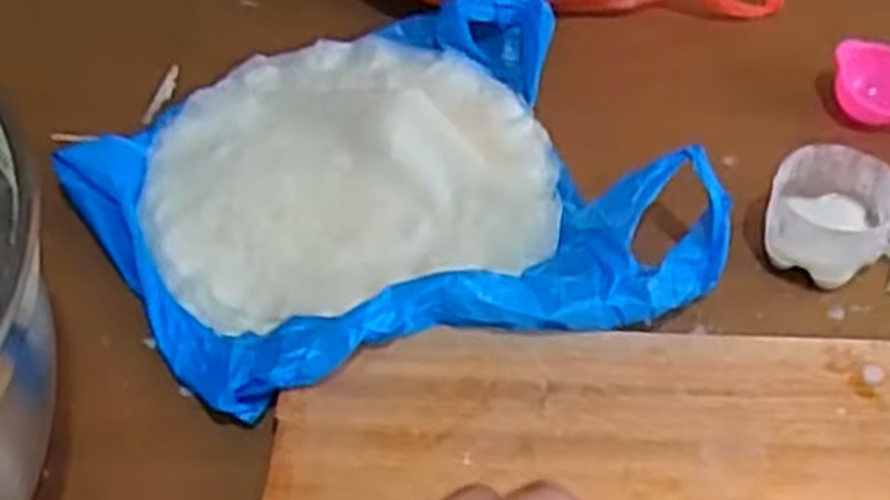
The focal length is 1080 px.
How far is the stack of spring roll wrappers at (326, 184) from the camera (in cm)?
56.2
